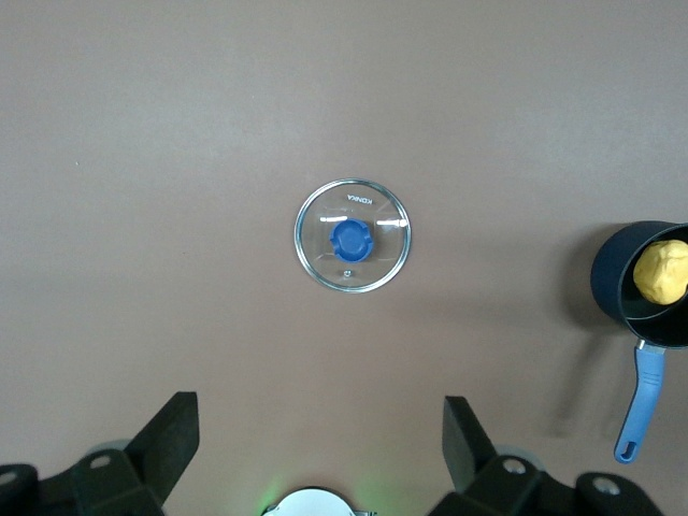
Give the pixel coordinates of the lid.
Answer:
(353, 233)

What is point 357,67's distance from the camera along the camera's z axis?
58.3 cm

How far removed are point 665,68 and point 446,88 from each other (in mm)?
298

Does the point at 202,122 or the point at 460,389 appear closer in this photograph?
the point at 202,122

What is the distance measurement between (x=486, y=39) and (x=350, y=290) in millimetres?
405

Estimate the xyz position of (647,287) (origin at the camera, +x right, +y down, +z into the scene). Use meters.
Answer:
(0.426, 0.035, 0.586)

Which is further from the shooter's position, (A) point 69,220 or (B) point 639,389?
(A) point 69,220

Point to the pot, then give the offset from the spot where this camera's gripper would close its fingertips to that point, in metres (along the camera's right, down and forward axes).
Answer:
(614,274), offset (0.371, -0.046, 0.394)

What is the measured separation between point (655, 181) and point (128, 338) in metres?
0.842

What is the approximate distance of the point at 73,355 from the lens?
0.686 metres

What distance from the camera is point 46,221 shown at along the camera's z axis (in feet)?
2.111

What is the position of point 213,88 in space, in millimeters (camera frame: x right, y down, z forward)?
(-192, -250, 595)

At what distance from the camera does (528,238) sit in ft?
2.034

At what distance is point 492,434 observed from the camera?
0.685 metres

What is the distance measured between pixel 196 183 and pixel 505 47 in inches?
18.99

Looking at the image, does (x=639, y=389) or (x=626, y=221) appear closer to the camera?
(x=639, y=389)

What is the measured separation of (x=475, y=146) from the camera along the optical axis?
0.598 meters

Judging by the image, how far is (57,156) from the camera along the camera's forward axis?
623mm

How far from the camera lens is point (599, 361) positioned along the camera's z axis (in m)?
0.653
